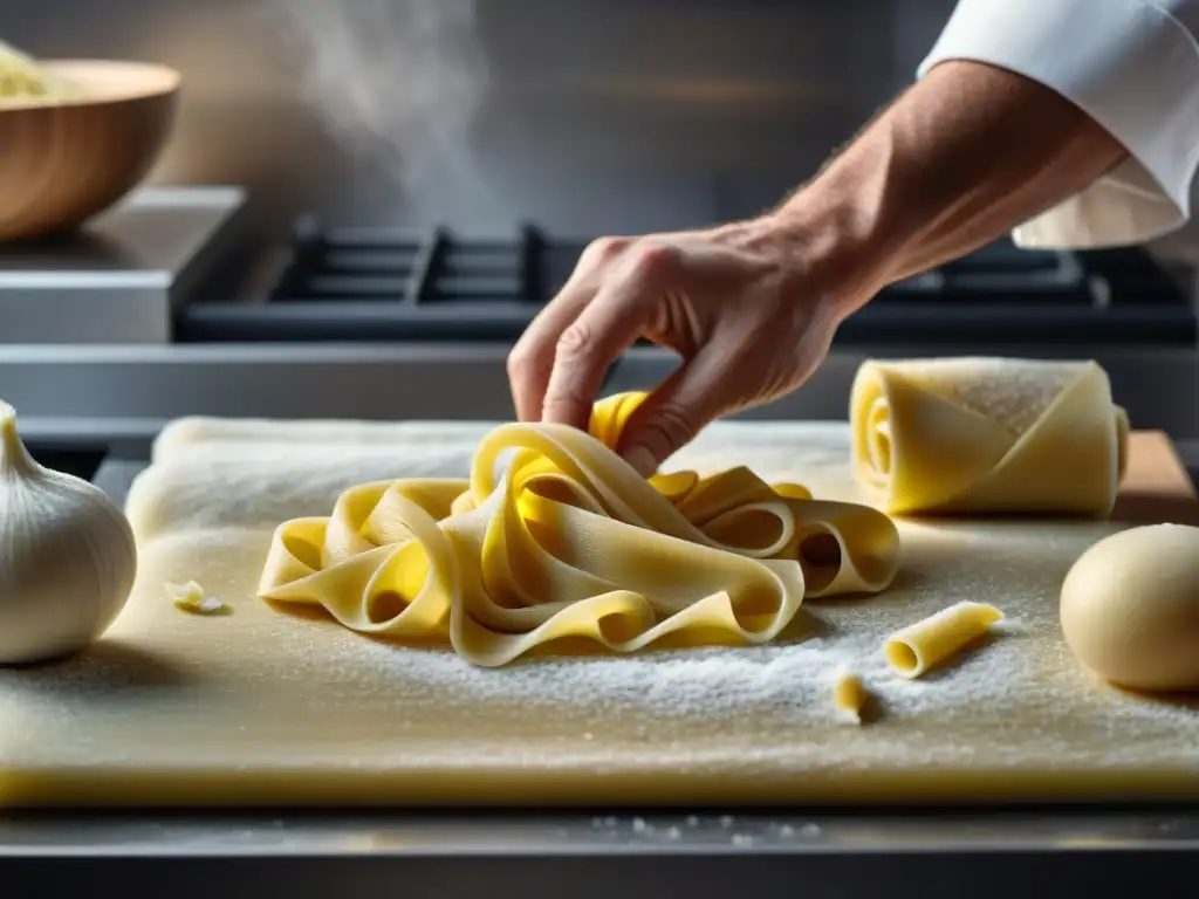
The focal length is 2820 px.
A grasp on the small pasta scrap at column 938, row 637 requires a jaw opening of about 0.017 m.
Along its longest axis, the small pasta scrap at column 938, row 637 measures 0.045 m.
A ruler laid along the pale yellow pasta dough at column 575, row 553 would read about 0.240 m.
From where the picture was taken, the pale yellow pasta dough at column 575, row 553 is about 1.079 m away.
In camera coordinates, the small pasta scrap at column 938, row 637 has a depth of 1.034 m.
